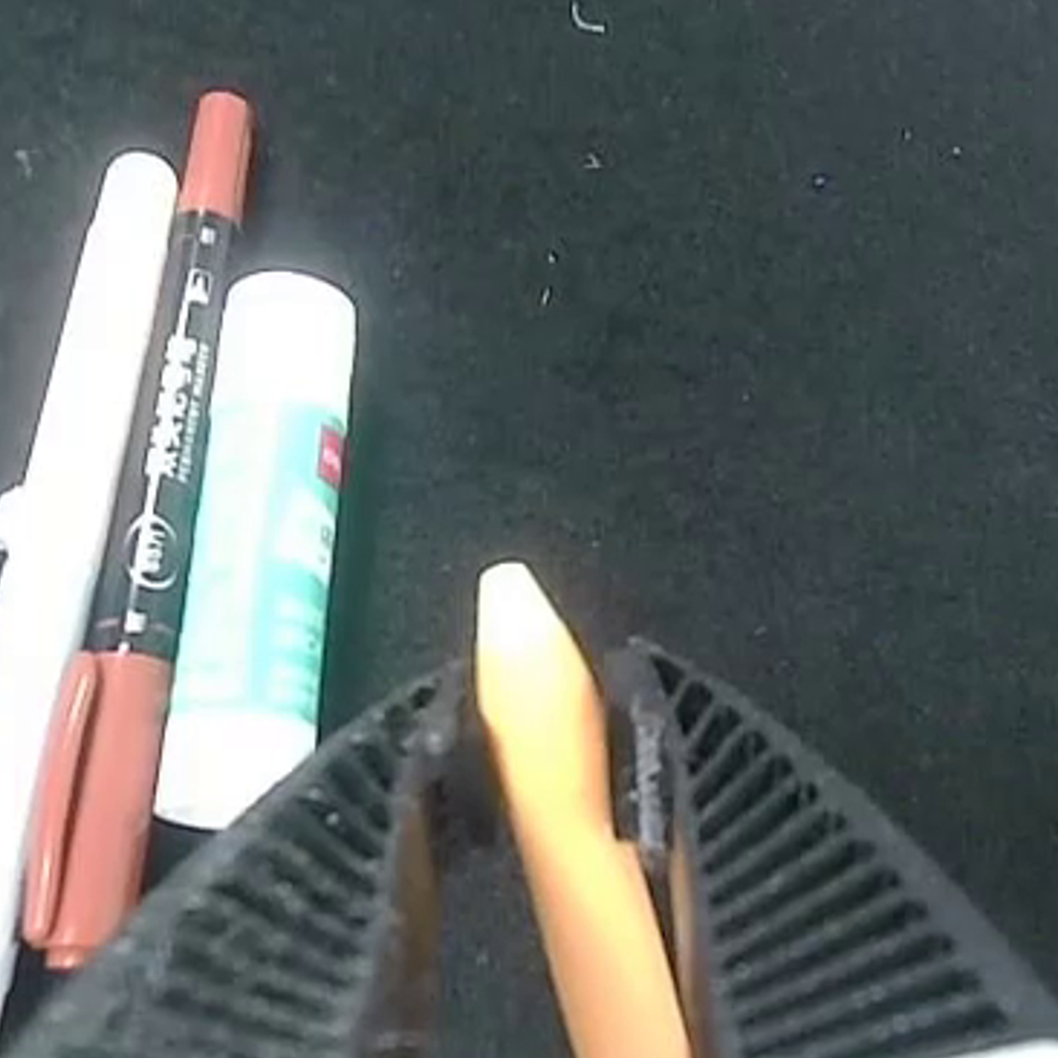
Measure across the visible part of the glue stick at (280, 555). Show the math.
Physical span ~ 1.8 cm
Edge pixels: (194, 544), (331, 563)
Apparent span = sqrt((331 - 194)**2 + (563 - 544)**2) = 138 px
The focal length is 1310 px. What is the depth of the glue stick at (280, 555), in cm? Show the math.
Distance = focal length * physical span / apparent span = 1310 * 1.8 / 138 = 17.1 cm
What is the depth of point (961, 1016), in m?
0.09
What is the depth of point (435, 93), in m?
0.24
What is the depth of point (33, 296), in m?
0.20
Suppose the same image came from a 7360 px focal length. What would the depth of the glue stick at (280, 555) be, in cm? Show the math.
Distance = focal length * physical span / apparent span = 7360 * 1.8 / 138 = 96.0 cm
